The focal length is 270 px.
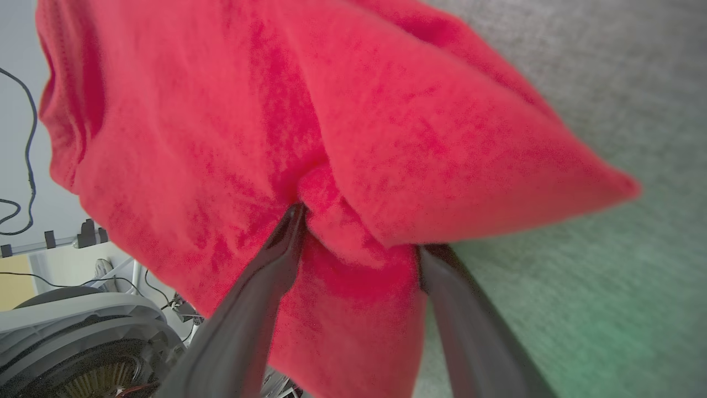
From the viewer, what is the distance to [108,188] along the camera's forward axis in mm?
159

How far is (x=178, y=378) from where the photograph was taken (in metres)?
0.053

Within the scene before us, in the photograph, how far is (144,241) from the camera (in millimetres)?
154
